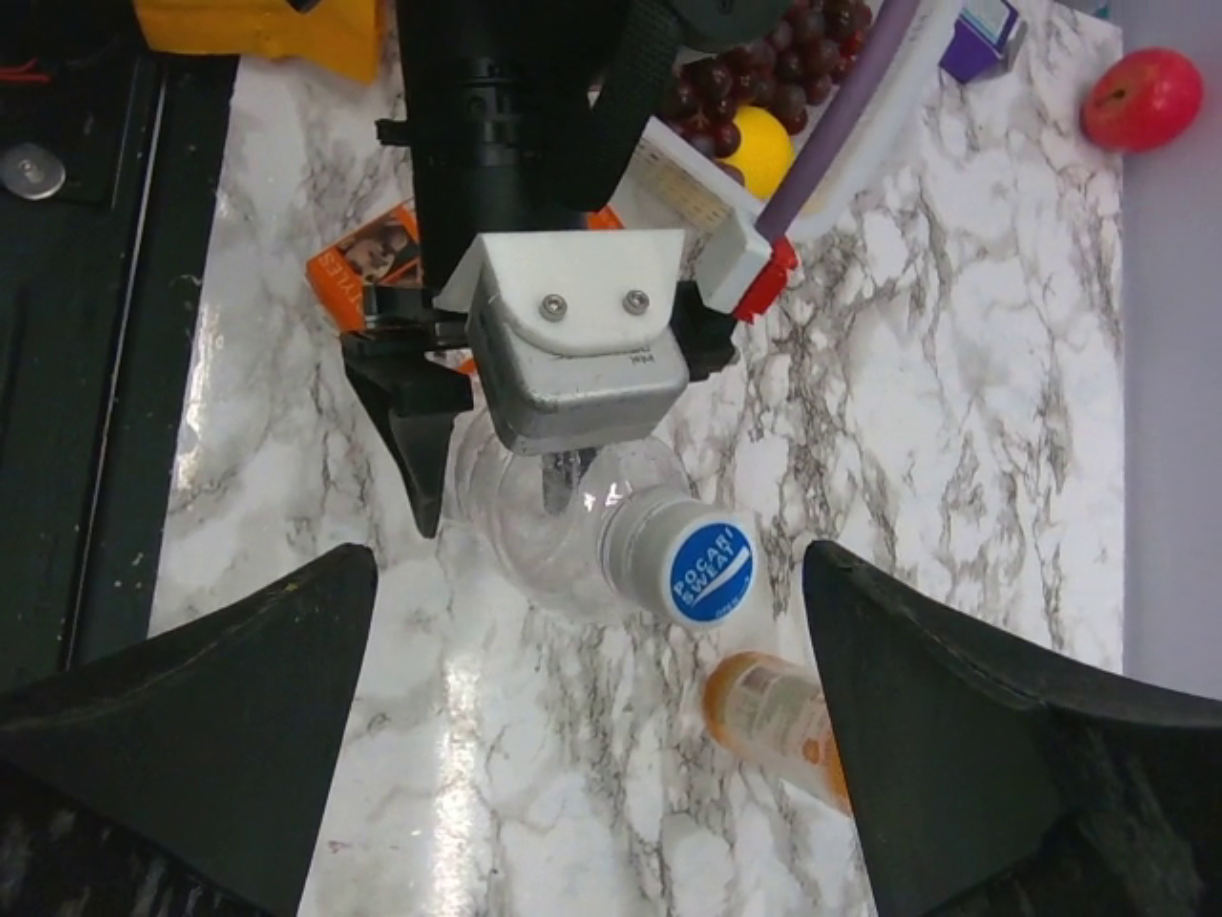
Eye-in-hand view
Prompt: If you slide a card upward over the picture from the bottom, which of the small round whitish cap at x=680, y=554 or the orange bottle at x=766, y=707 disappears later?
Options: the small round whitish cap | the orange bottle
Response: the small round whitish cap

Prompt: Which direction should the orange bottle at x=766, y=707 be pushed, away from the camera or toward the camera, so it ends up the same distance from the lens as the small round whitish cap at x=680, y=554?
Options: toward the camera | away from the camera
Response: toward the camera

